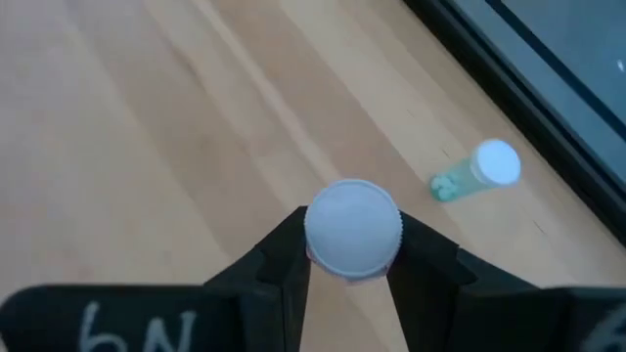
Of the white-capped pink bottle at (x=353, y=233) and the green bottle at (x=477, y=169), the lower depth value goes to the white-capped pink bottle.
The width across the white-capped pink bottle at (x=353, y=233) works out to 27 mm.
